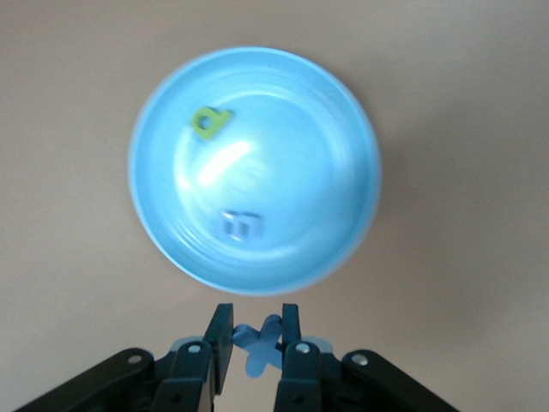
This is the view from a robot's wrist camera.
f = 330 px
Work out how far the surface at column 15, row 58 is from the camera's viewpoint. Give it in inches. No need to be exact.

11

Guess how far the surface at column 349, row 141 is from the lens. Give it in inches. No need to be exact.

11

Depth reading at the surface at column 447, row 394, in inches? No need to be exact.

13

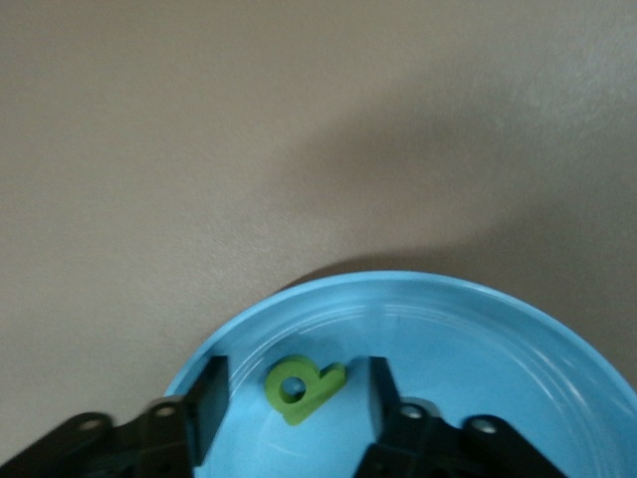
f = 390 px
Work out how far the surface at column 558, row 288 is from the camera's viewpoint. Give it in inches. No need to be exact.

6

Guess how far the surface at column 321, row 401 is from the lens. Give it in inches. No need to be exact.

6

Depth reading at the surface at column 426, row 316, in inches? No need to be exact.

6

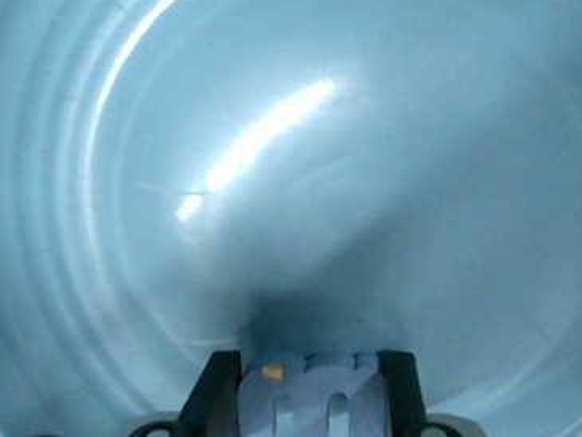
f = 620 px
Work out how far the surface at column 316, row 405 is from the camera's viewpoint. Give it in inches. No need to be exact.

6

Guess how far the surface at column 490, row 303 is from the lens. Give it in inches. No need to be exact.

6

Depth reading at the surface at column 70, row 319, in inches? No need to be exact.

7

